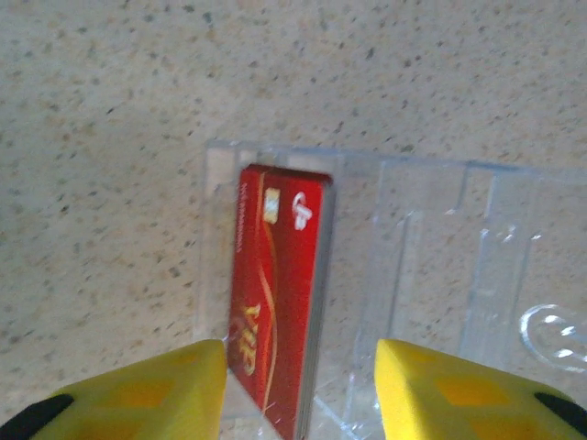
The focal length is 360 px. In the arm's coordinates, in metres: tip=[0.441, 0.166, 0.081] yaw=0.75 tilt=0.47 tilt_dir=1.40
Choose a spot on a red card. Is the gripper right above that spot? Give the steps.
Red card: at (280, 293)
Where the gripper would land: (263, 309)
Error right in the image ≈ 0.004 m
Error up in the image ≈ 0.007 m
Image right, in the arm's axes = (cos(yaw), sin(yaw)) = (cos(0.75), sin(0.75)) = (0.732, 0.682)
Image up, in the arm's axes = (-sin(yaw), cos(yaw)) = (-0.682, 0.732)
Move = error right × image right + error up × image up = 0.004 × (0.732, 0.682) + 0.007 × (-0.682, 0.732) = (-0.002, 0.008) m
Goal = tip + move = (0.441, 0.166) + (-0.002, 0.008) = (0.439, 0.174) m
Distance to move = √((-0.002)² + 0.008²) = 0.008 m
Lined up (within 0.02 m)? 0.008 < 0.02, so yes
